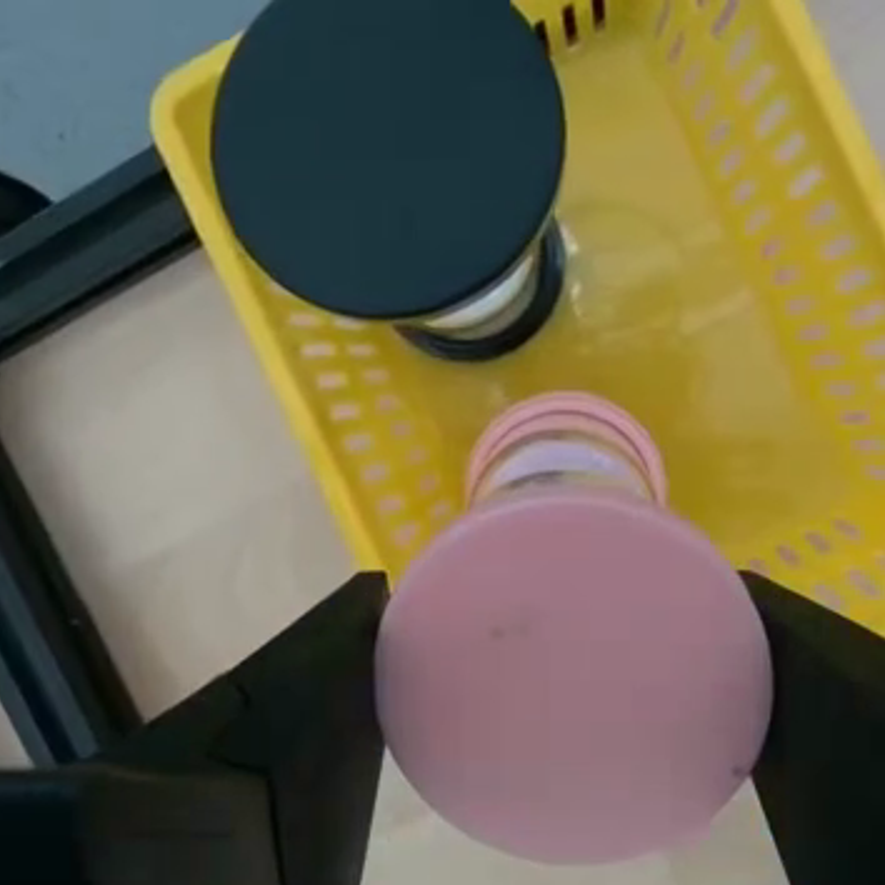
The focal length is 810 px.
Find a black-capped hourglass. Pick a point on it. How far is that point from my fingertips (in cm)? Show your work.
Where the fingertips would meet: at (551, 599), depth ≈ 11.0 cm
Black-capped hourglass: at (391, 153), depth ≈ 9.5 cm
Forward = object depth − fingertip depth = 9.5 − 11.0 = -1.5 cm
Right of the fingertips ≈ -2.0 cm
Down from the fingertips ≈ -5.5 cm
Total distance = √(forward² + right² + down²) = √((-1.5)² + (-2.0)² + (-5.5)²) = 6.0 cm
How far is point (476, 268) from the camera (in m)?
0.095
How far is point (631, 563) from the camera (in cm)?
8.3
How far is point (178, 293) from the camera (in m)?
0.207
